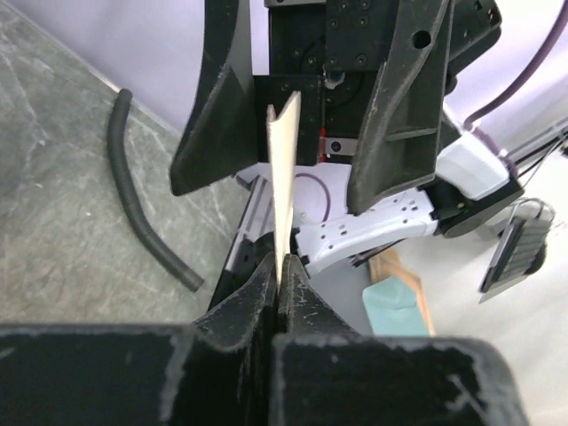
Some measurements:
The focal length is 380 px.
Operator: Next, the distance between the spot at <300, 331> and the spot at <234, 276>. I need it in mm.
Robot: 575 mm
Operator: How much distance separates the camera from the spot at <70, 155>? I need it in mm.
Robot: 567 mm
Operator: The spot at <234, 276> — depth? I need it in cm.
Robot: 63.9 cm
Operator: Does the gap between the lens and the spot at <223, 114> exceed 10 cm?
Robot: yep
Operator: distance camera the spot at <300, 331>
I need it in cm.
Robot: 7.6 cm
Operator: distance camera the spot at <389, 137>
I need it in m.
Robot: 0.148 m
